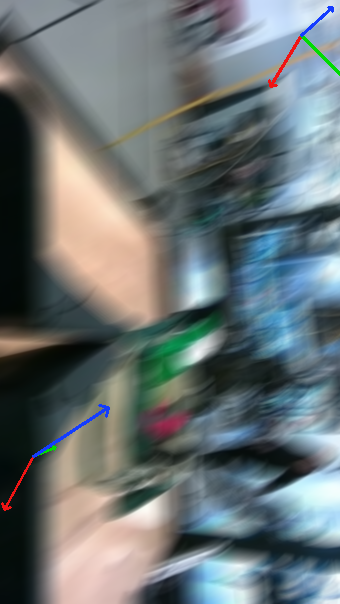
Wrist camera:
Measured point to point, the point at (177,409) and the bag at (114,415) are 4.7 in apart.
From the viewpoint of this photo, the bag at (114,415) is 9.9 in away.
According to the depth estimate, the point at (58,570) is 13.2 in from the camera.
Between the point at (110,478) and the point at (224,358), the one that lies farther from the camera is the point at (224,358).
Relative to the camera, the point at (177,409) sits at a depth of 13.9 in.
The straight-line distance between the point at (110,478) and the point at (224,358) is 13.7 in.
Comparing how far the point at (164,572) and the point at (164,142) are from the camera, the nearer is the point at (164,572).
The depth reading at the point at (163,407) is 15.3 in.
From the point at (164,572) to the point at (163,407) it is 16.9 in.
